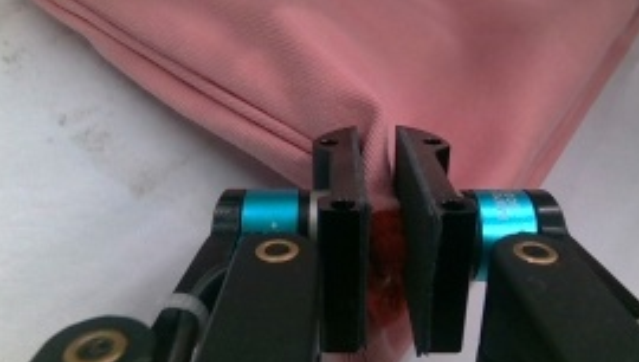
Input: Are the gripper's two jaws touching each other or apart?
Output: The two jaws are apart, with a narrow gap between them.
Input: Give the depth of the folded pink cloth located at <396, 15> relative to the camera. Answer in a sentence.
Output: The distance between the lens and the folded pink cloth located at <396, 15> is 157 millimetres.
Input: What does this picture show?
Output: It shows a black and blue gripper at a piece of pink cloth on a pale surface.
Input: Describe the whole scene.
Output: A piece of pink cloth with some folds lies on a whitish surface that has a few grey smudges. In front of it are the two black jaws of a gripper, with shiny blue parts on either side, and some reddish material shows between the jaws.
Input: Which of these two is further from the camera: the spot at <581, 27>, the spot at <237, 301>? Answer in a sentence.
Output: Comparing the spot at <581, 27> with the spot at <237, 301>, the object at greater depth is the spot at <581, 27>.
